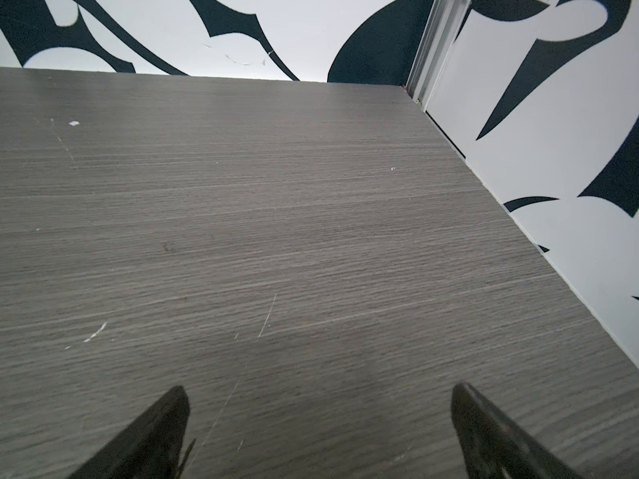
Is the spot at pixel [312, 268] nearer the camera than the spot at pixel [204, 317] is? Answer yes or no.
no
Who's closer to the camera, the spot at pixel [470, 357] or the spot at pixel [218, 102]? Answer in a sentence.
Weighing the spot at pixel [470, 357] against the spot at pixel [218, 102] for camera distance, the nearer is the spot at pixel [470, 357].
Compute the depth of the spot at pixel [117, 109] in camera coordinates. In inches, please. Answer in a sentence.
Seen from the camera, the spot at pixel [117, 109] lies at a depth of 11.4 inches.
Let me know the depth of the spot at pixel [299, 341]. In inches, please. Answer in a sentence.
The depth at the spot at pixel [299, 341] is 6.3 inches.
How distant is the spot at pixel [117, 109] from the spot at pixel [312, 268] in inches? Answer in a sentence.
The straight-line distance between the spot at pixel [312, 268] and the spot at pixel [117, 109] is 10.8 inches.
